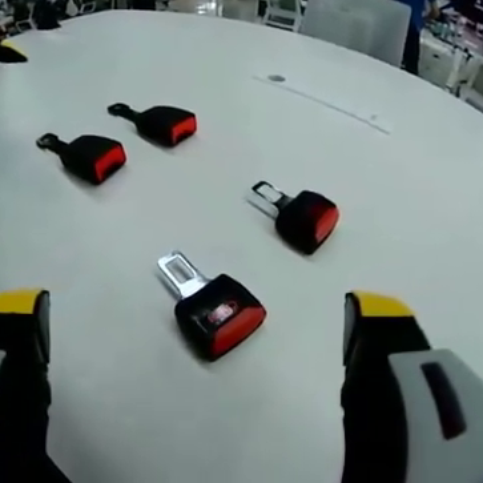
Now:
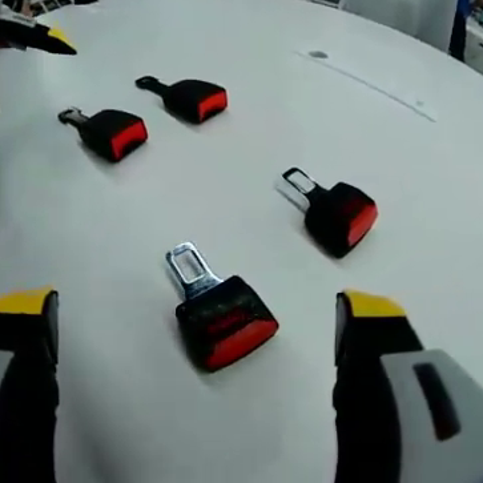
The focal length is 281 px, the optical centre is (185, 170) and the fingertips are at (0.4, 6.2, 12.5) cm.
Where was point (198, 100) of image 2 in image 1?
[171, 125]
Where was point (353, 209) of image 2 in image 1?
[317, 212]
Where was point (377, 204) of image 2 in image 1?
[337, 206]
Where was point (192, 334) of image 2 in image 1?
[189, 328]
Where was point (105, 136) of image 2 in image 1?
[88, 160]
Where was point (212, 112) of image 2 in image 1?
[183, 136]
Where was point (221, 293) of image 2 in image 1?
[212, 290]
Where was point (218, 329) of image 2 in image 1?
[214, 320]
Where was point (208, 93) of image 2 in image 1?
[179, 119]
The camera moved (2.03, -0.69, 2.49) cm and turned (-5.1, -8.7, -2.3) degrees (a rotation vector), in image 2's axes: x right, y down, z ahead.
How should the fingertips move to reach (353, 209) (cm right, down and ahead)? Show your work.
In image 1: (317, 212)
Lens distortion: too large to triangulate
Depth by eye ≈ 17.6 cm
Right of the camera ≈ 12.1 cm
Down from the camera ≈ 2.8 cm
Offset = (right, down, depth) − fingertips = (12.1, 2.8, 17.6) − (0.4, 6.2, 12.5) = (11.7, -3.4, 5.1) cm
Is that point where the fingertips would close? no
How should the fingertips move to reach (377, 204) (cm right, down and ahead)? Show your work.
In image 1: (337, 206)
Lens distortion: too large to triangulate
Depth by eye ≈ 21.0 cm
Right of the camera ≈ 17.3 cm
Down from the camera ≈ 3.1 cm
Offset = (right, down, depth) − fingertips = (17.3, 3.1, 21.0) − (0.4, 6.2, 12.5) = (16.9, -3.1, 8.5) cm
Is that point where the fingertips would close? no
